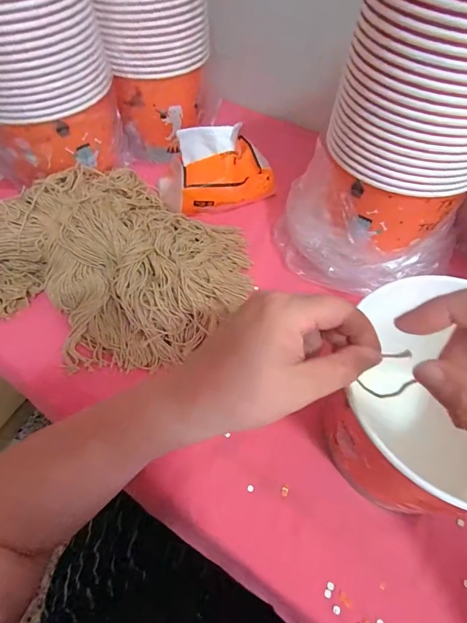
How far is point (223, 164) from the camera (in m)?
0.451
